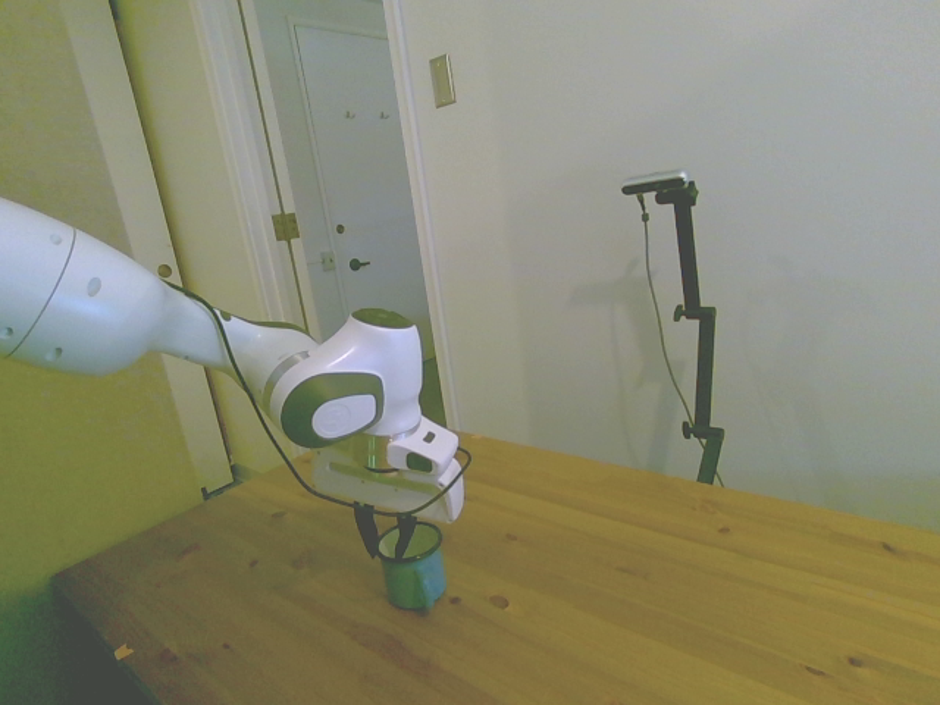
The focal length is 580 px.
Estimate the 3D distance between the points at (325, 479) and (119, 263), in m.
0.384
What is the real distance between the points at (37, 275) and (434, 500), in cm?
45.6
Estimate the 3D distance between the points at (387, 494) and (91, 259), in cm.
41.9
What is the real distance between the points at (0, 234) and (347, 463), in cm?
43.2
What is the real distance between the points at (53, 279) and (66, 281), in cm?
0.8
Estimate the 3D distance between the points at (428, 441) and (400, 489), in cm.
7.9
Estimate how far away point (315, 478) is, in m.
0.748
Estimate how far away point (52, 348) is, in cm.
42.2
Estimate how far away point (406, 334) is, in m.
0.632
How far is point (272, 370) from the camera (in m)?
0.608
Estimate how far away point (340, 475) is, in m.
0.733
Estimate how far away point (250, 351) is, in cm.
64.4
